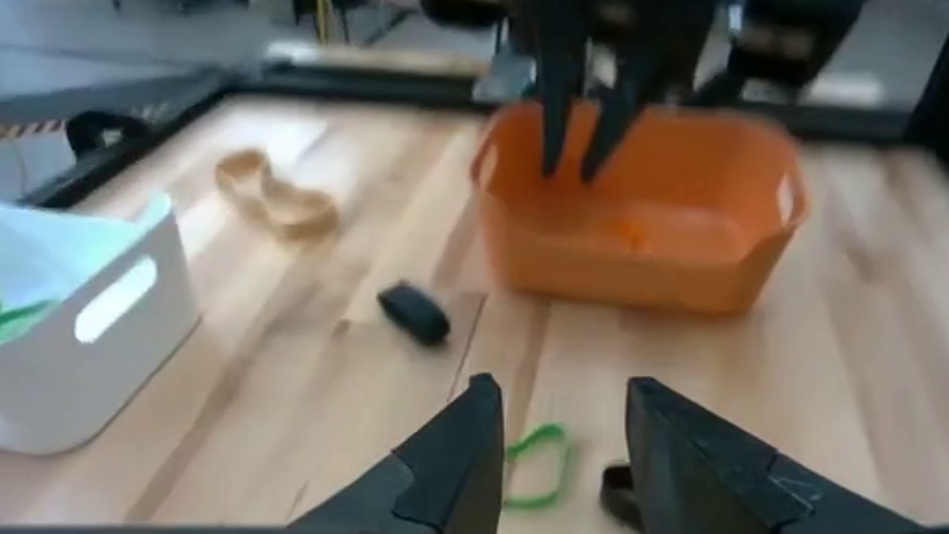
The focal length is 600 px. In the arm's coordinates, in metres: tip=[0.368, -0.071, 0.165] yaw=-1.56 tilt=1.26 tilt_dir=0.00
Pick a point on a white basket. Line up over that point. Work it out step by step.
White basket: at (21, 395)
Where the gripper would land: below the picture
Offset right in the picture ≈ -0.232 m
Offset up in the picture ≈ 0.112 m
Picture right, in the arm's axes = (cos(yaw), sin(yaw)) = (cos(-1.56), sin(-1.56)) = (0.011, -1.000)
Picture up, in the arm's axes = (-sin(yaw), cos(yaw)) = (1.000, 0.011)
Move = offset right · picture right + offset up · picture up = -0.232 · (0.011, -1.000) + 0.112 · (1.000, 0.011) = (0.109, 0.233) m
Goal = tip + move = (0.368, -0.071) + (0.109, 0.233) = (0.477, 0.162) m
Length of the move = √(0.109² + 0.233²) = 0.257 m
Lined up to begin with (within 0.02 m)? 0.257 ≥ 0.02, so no
